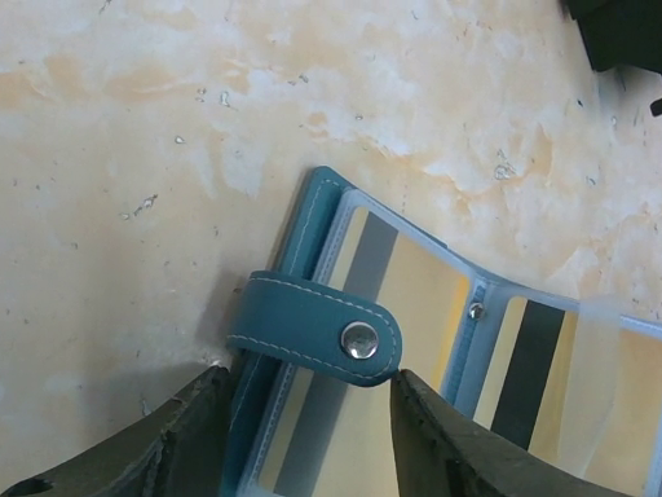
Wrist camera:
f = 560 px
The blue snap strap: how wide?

roughly 21 millimeters

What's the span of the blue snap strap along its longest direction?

roughly 44 millimeters

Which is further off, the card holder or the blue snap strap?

the card holder

